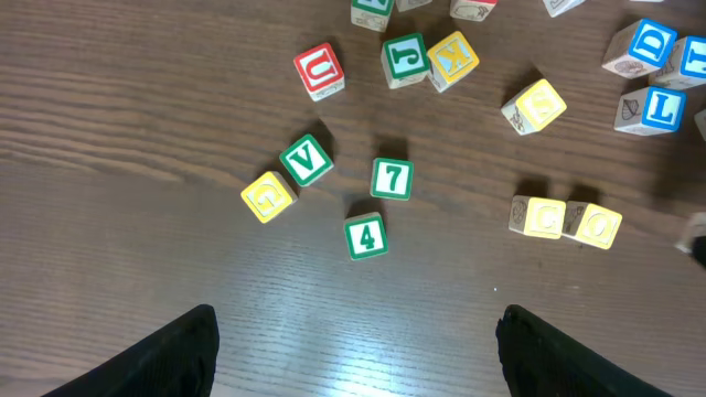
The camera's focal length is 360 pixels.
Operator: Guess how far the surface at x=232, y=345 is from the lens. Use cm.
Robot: 31.4
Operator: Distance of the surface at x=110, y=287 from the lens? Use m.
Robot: 0.311
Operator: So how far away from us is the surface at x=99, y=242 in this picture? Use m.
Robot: 0.308
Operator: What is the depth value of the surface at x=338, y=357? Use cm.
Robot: 31.5
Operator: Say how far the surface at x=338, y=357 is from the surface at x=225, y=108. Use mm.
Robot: 237
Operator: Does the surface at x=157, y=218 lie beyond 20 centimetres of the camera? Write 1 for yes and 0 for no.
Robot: 1
